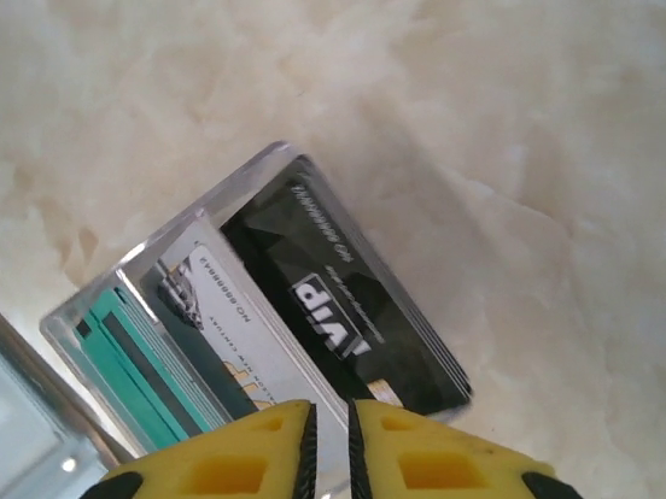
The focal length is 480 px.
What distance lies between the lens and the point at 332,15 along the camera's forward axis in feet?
0.684

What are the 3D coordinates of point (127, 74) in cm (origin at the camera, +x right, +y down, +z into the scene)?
(-8.8, -7.5, 20.0)

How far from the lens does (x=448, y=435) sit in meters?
0.074

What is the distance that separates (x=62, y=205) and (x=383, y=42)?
15.6 centimetres

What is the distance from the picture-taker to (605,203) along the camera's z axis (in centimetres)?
22.0

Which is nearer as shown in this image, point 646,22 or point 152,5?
point 152,5

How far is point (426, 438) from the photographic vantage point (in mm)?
73

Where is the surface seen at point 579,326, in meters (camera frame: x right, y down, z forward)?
(0.114, 0.035, 0.219)

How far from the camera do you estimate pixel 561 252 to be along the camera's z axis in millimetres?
218

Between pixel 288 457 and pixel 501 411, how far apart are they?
0.174m

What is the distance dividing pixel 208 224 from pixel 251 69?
9.3 cm

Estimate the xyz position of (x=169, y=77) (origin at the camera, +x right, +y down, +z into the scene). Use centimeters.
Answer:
(-7.0, -7.4, 20.2)

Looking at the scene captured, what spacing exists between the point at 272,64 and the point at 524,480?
0.189 metres

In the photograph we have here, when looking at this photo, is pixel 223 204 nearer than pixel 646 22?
Yes

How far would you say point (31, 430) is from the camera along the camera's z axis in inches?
7.36

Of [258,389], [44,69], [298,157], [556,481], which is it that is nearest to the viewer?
[556,481]

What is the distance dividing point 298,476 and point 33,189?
18.7cm

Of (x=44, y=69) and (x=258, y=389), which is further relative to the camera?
(x=44, y=69)

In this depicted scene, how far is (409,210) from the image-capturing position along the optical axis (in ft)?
0.694

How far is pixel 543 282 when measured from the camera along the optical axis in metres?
0.217

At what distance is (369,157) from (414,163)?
0.80 inches

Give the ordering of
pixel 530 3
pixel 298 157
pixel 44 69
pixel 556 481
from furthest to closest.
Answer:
1. pixel 530 3
2. pixel 44 69
3. pixel 298 157
4. pixel 556 481

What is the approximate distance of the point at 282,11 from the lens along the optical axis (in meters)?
0.206
